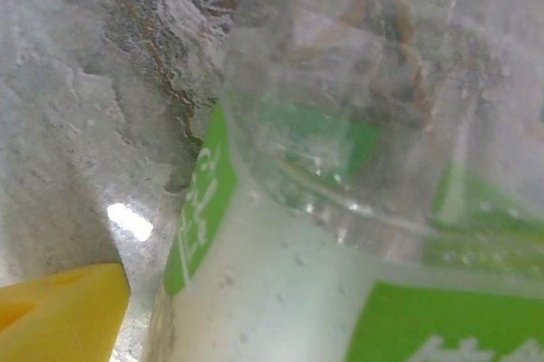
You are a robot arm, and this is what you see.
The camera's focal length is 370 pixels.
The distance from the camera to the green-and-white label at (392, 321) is 4 centimeters.
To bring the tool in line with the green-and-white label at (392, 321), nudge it right.
